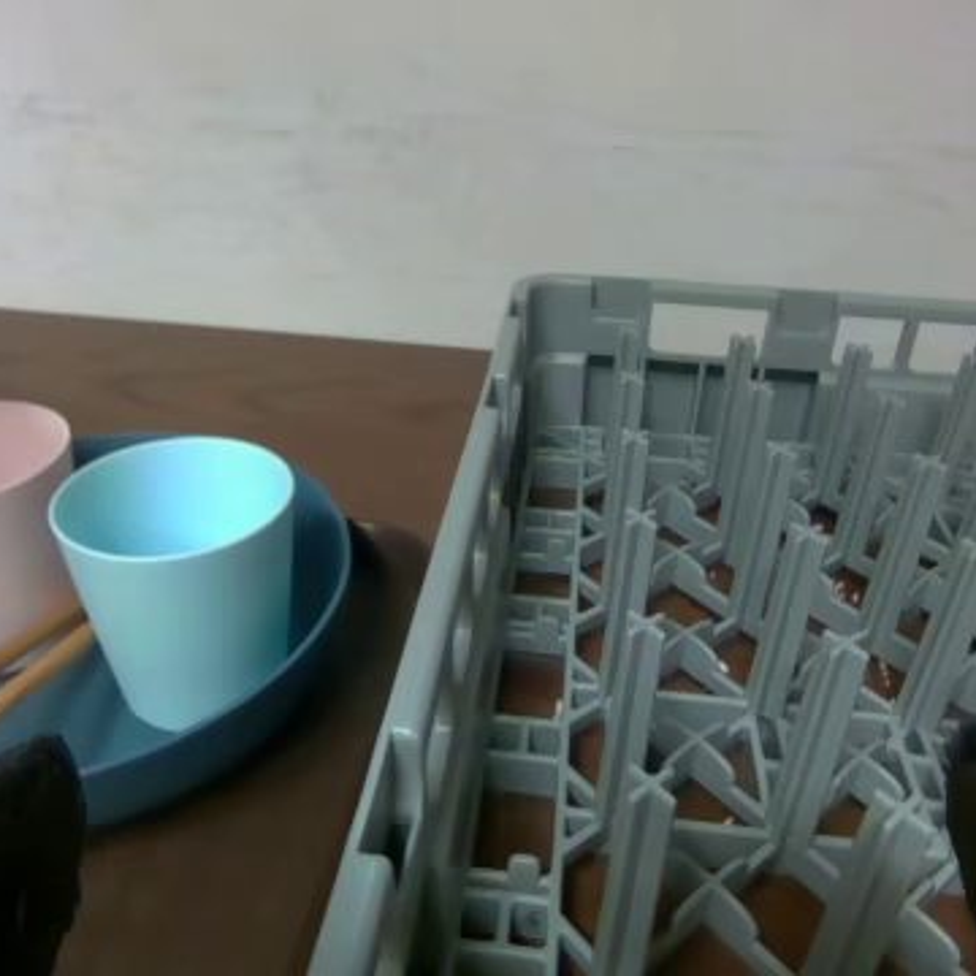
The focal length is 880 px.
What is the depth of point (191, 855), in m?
0.27
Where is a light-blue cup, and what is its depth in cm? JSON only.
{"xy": [169, 516], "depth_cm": 31.4}
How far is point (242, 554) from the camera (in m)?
0.26
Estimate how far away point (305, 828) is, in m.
0.28
